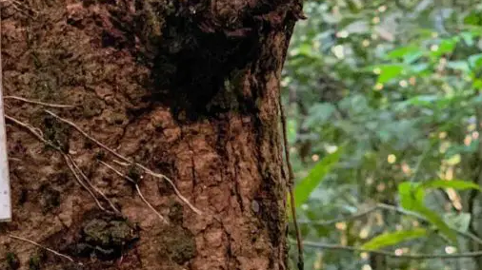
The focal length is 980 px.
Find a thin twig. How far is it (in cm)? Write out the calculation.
Location: (125, 160)
Endpoints: (47, 109), (199, 212)
Size in the image = √((199 − 47)² + (212 − 109)²) = 184 px
Physical size ≈ 11.1 cm
Depth = focal length × physical size ÷ size in the image = 980 × 11.1 ÷ 184 = 59.1 cm
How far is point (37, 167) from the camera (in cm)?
59.2
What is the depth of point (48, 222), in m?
0.587
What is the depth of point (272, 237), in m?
0.638
